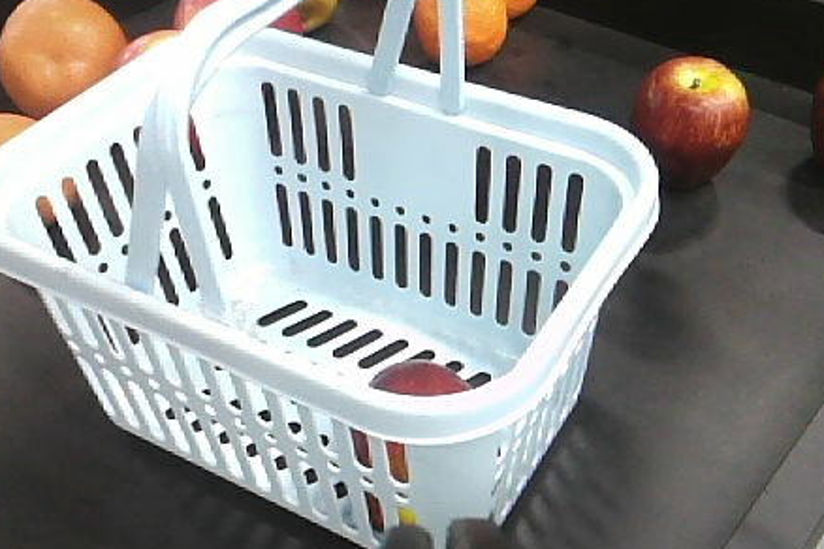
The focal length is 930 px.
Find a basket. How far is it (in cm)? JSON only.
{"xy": [236, 346], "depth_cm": 32.7}
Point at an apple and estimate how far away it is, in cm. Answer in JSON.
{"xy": [420, 378], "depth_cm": 41.3}
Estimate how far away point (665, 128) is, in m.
0.588
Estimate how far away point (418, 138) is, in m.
0.463
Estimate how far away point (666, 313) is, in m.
0.551
